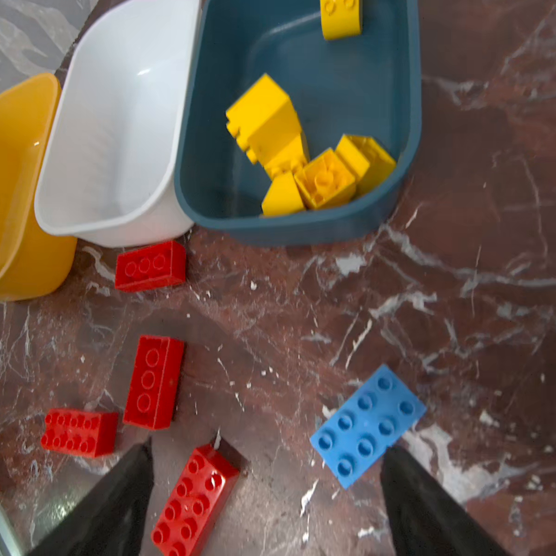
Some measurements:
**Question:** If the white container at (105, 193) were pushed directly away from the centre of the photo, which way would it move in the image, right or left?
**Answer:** left

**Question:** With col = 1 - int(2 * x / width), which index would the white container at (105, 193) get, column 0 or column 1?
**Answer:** column 1

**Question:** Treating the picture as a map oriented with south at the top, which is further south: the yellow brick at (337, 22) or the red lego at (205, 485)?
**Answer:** the yellow brick

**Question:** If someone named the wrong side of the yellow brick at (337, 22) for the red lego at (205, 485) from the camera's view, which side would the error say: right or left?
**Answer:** right

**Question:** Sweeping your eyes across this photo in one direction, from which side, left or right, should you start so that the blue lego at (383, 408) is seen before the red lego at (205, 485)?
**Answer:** right

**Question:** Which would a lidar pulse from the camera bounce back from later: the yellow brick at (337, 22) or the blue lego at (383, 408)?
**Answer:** the yellow brick

